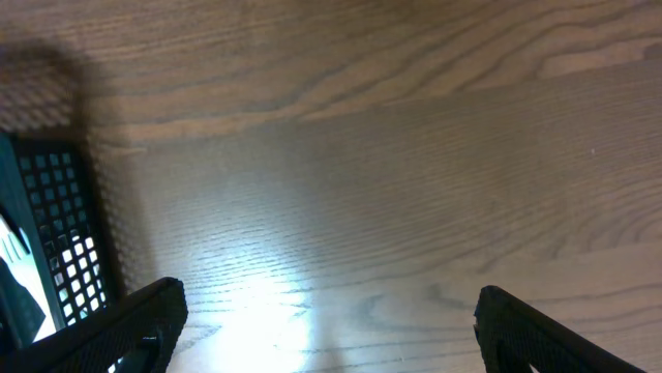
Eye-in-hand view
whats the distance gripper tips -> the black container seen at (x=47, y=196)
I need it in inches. 10 inches
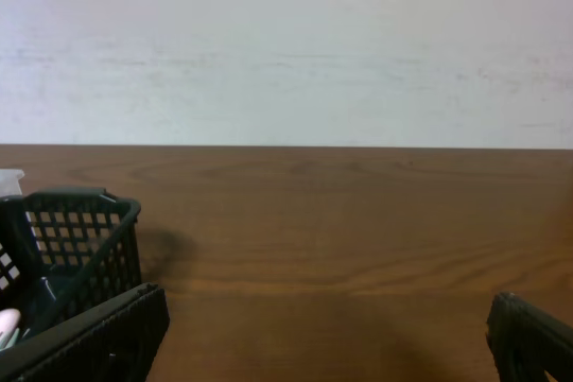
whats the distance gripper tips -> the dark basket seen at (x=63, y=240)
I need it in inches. 12 inches
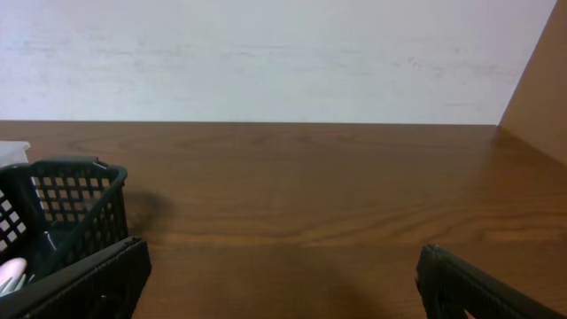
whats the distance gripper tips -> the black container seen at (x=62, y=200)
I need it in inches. 12 inches
